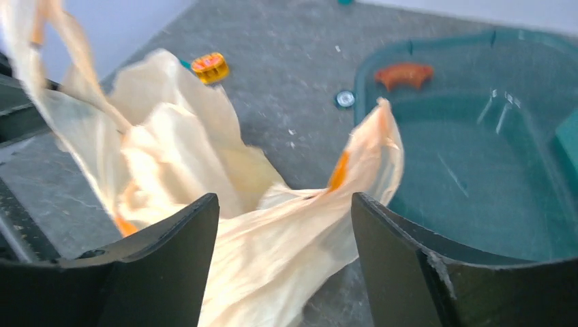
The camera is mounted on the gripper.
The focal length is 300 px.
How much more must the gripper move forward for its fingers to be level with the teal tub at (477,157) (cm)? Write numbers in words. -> sixteen centimetres
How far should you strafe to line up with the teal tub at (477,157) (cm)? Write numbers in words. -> right twenty-four centimetres
